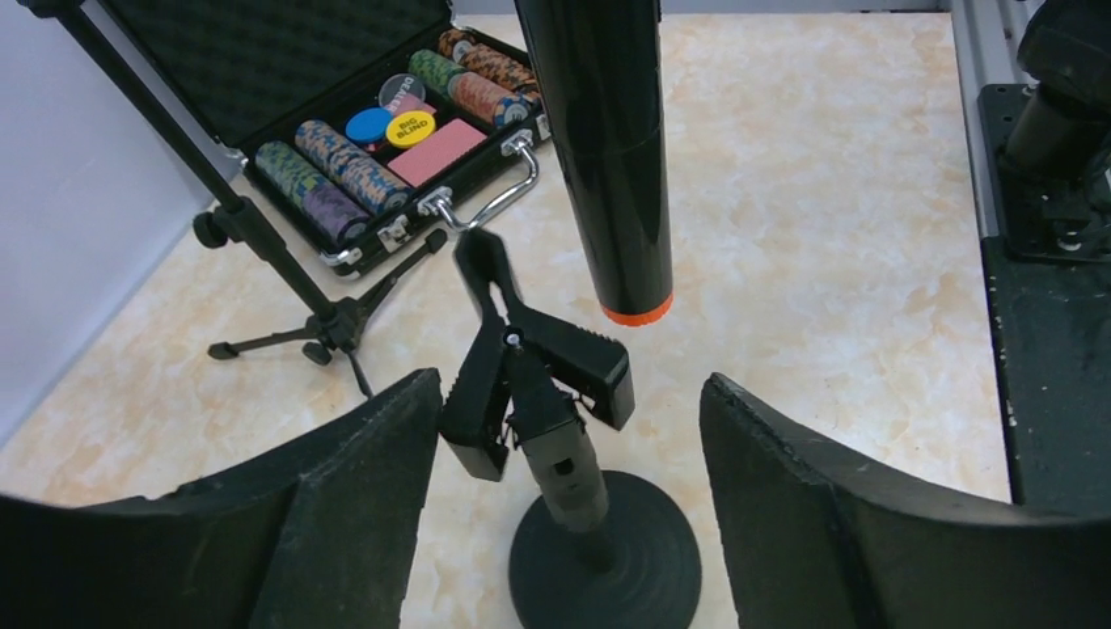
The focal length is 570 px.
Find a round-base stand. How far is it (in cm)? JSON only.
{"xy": [642, 595], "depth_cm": 30.4}
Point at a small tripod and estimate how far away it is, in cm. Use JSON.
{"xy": [237, 223], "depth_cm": 32.3}
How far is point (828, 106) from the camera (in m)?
0.526
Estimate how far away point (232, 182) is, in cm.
61.3
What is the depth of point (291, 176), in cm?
52.1
